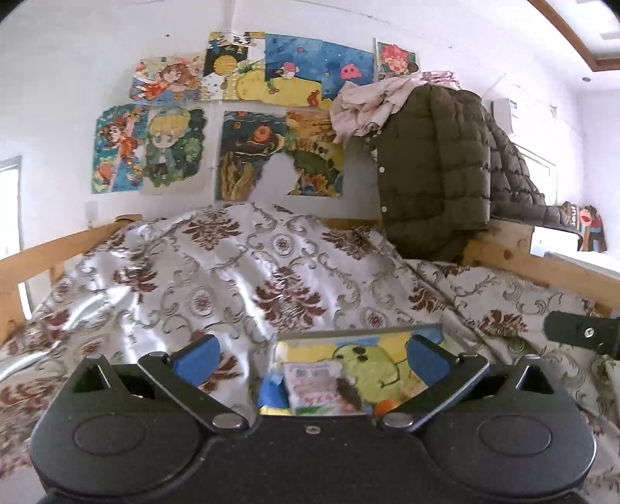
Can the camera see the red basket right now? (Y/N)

N.

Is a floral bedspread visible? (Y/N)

Y.

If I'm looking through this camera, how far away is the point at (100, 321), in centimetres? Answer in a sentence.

The camera sees the point at (100, 321) at a depth of 39.9 centimetres.

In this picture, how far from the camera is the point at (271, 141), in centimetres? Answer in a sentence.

Relative to the camera, the point at (271, 141) sits at a depth of 109.9 centimetres.

